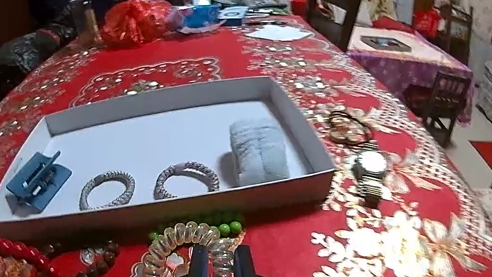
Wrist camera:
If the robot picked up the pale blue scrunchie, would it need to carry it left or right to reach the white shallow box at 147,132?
Left
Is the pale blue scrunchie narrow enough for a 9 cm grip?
Yes
